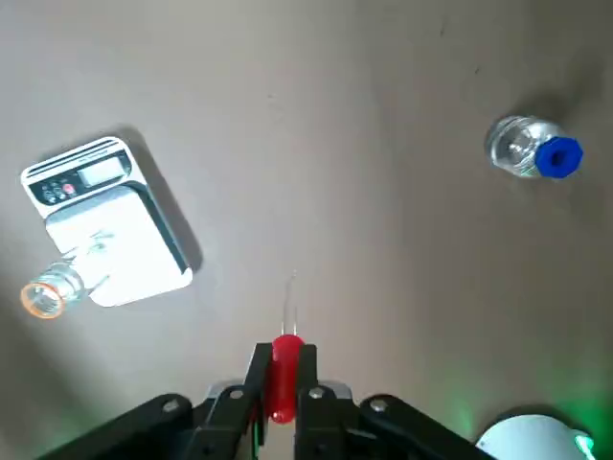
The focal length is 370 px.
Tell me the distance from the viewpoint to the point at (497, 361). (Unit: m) 0.533 m.
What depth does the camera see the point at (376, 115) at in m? 0.413 m.
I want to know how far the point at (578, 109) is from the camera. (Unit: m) 0.400 m.
